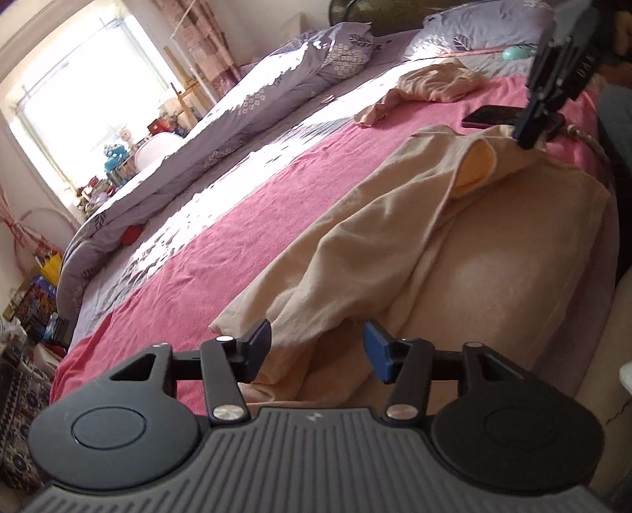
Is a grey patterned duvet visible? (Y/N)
Y

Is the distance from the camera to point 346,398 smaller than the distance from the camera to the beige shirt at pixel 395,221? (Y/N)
Y

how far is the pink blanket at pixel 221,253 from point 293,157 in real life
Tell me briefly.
Estimated: 34.1 cm.

